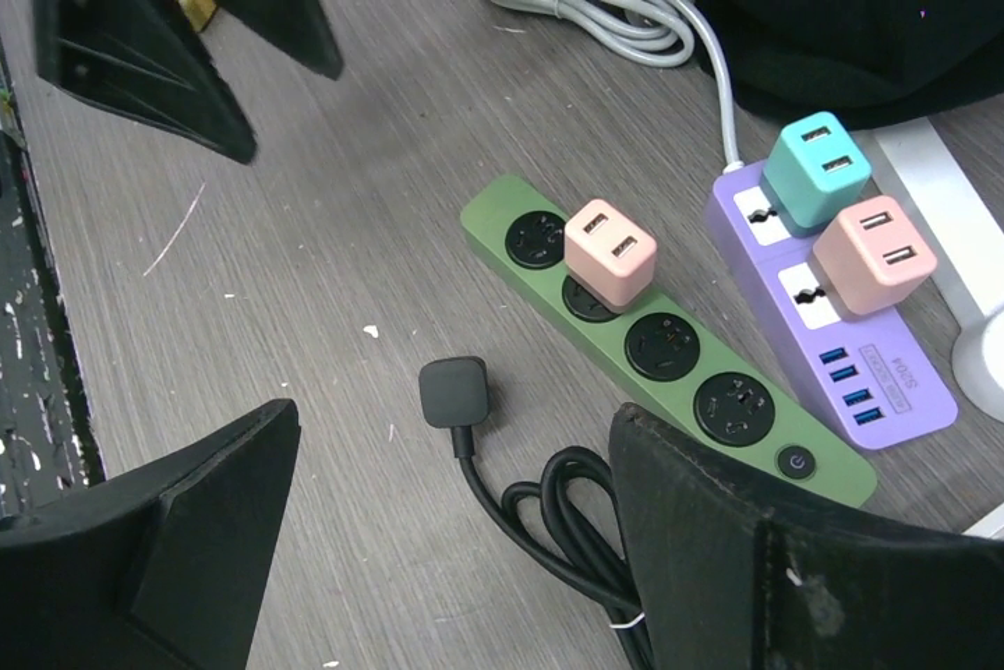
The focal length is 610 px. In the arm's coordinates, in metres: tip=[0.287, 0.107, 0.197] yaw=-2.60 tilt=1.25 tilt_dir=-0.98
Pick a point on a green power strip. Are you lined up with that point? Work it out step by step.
Green power strip: pixel (696, 384)
Spot straight below the gripper: (506, 499)
Offset right in the picture ~ 0.096 m
Offset up in the picture ~ 0.049 m
Picture right, in the arm's axes = (cos(yaw), sin(yaw)) = (cos(-2.60), sin(-2.60)) = (-0.857, -0.516)
Picture up, in the arm's axes = (-sin(yaw), cos(yaw)) = (0.516, -0.857)
Move = offset right * picture right + offset up * picture up = 0.096 * (-0.857, -0.516) + 0.049 * (0.516, -0.857) = (-0.057, -0.092) m
Target = tip + move = (0.287, 0.107) + (-0.057, -0.092) = (0.230, 0.015) m
Length of the move = sqrt((-0.057)**2 + (-0.092)**2) = 0.108 m
Lined up (within 0.02 m)? 0.108 >= 0.02, so no
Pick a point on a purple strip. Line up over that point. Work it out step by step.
Purple strip: pixel (884, 404)
Spot straight below the gripper: (506, 499)
Offset right in the picture ~ 0.177 m
Offset up in the picture ~ 0.034 m
Picture right, in the arm's axes = (cos(yaw), sin(yaw)) = (cos(-2.60), sin(-2.60)) = (-0.857, -0.516)
Picture up, in the arm's axes = (-sin(yaw), cos(yaw)) = (0.516, -0.857)
Move = offset right * picture right + offset up * picture up = 0.177 * (-0.857, -0.516) + 0.034 * (0.516, -0.857) = (-0.134, -0.120) m
Target = tip + move = (0.287, 0.107) + (-0.134, -0.120) = (0.153, -0.013) m
Length of the move = sqrt((-0.134)**2 + (-0.120)**2) = 0.180 m
Lined up to begin with (within 0.02 m)? 0.180 >= 0.02, so no
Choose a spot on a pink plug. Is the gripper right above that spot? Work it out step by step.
Pink plug: pixel (610, 254)
Spot straight below the gripper: (506, 499)
Offset right in the picture ~ 0.056 m
Offset up in the picture ~ 0.097 m
Picture right, in the arm's axes = (cos(yaw), sin(yaw)) = (cos(-2.60), sin(-2.60)) = (-0.857, -0.516)
Picture up, in the arm's axes = (-sin(yaw), cos(yaw)) = (0.516, -0.857)
Move = offset right * picture right + offset up * picture up = 0.056 * (-0.857, -0.516) + 0.097 * (0.516, -0.857) = (0.002, -0.112) m
Target = tip + move = (0.287, 0.107) + (0.002, -0.112) = (0.289, -0.005) m
Length of the move = sqrt(0.002**2 + (-0.112)**2) = 0.112 m
Lined up (within 0.02 m)? 0.112 >= 0.02, so no
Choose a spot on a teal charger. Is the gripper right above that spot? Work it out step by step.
Teal charger: pixel (815, 168)
Spot straight below the gripper: (506, 499)
Offset right in the picture ~ 0.149 m
Offset up in the picture ~ 0.132 m
Picture right, in the arm's axes = (cos(yaw), sin(yaw)) = (cos(-2.60), sin(-2.60)) = (-0.857, -0.516)
Picture up, in the arm's axes = (-sin(yaw), cos(yaw)) = (0.516, -0.857)
Move = offset right * picture right + offset up * picture up = 0.149 * (-0.857, -0.516) + 0.132 * (0.516, -0.857) = (-0.060, -0.190) m
Target = tip + move = (0.287, 0.107) + (-0.060, -0.190) = (0.227, -0.083) m
Length of the move = sqrt((-0.060)**2 + (-0.190)**2) = 0.199 m
Lined up (within 0.02 m)? 0.199 >= 0.02, so no
